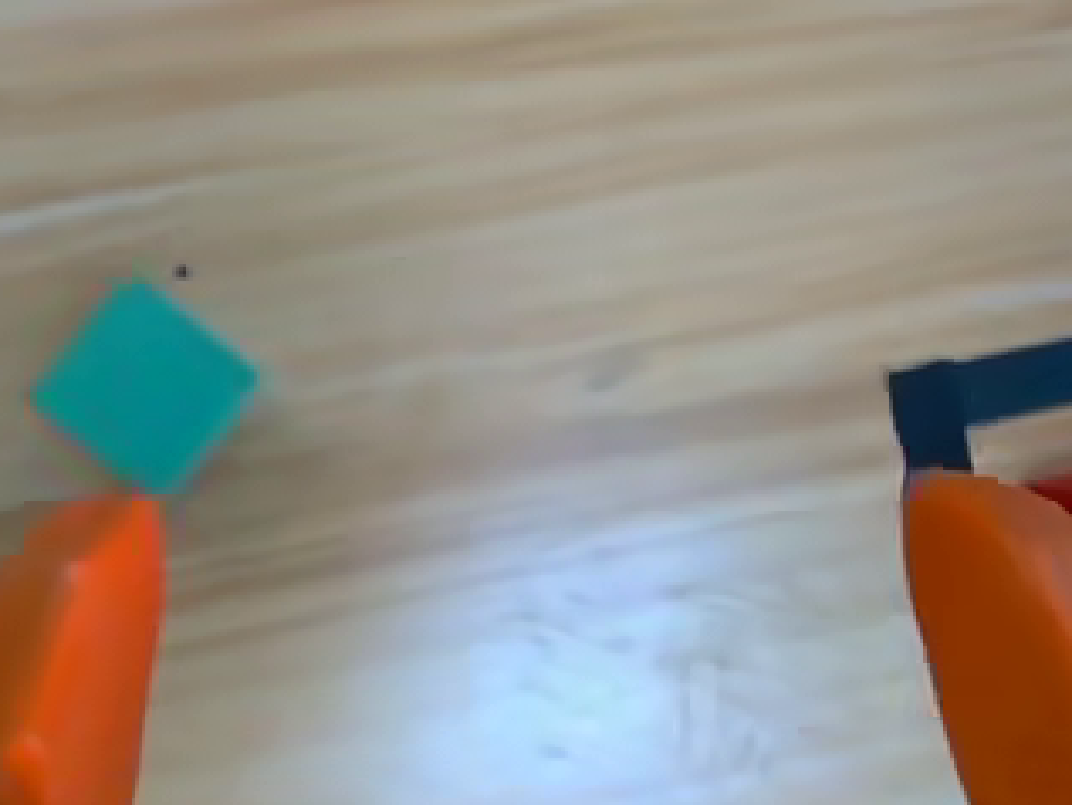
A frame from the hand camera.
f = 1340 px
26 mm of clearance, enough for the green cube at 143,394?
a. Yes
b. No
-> b. No
